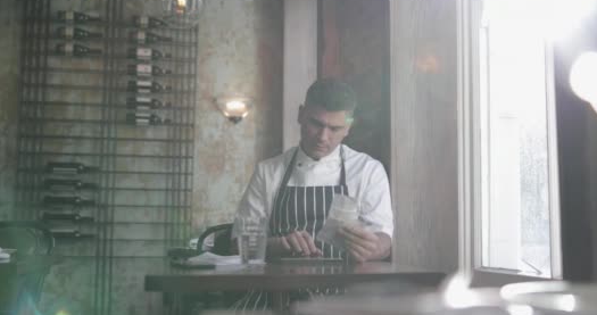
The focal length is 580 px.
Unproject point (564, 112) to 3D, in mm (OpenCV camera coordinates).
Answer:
(935, -160, 2057)

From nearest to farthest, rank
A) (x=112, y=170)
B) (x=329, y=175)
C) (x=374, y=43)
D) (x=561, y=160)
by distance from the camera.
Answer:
(x=561, y=160) < (x=329, y=175) < (x=374, y=43) < (x=112, y=170)

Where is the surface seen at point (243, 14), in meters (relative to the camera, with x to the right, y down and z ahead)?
(-0.61, -1.60, 6.49)

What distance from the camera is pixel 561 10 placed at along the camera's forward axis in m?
2.23

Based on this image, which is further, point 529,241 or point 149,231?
point 149,231

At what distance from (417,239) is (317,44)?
124 inches

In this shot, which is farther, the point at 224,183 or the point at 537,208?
the point at 224,183

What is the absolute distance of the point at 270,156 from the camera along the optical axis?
6.36m

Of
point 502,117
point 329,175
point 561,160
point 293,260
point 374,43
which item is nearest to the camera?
point 561,160

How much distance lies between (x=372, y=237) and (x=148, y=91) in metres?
4.11

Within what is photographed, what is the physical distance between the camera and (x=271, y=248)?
9.36 feet

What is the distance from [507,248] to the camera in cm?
294

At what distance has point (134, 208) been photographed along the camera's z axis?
6.00 metres

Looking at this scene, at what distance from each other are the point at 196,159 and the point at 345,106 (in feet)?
10.1

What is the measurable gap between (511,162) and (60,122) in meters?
4.64

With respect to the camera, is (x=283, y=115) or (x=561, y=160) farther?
(x=283, y=115)

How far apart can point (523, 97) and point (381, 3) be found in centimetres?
167

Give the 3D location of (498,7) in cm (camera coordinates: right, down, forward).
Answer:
(102, -76, 298)

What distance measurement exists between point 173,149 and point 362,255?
12.8ft

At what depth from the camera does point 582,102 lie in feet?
6.53

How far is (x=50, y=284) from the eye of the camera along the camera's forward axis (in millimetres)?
5811

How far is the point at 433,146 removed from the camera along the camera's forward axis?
3339 mm

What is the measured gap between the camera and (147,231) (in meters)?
5.99
